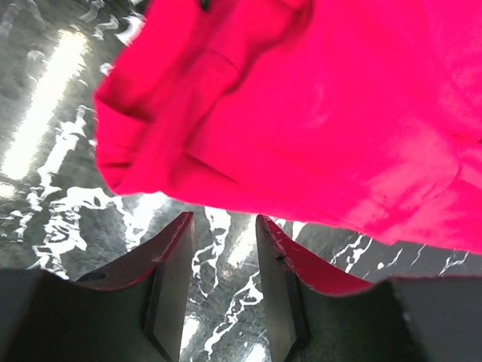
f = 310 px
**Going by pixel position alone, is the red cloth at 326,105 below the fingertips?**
No.

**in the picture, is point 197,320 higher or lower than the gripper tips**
Point 197,320 is lower in the picture.

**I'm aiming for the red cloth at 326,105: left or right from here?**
My answer: right.

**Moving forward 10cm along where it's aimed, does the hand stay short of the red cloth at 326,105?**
No

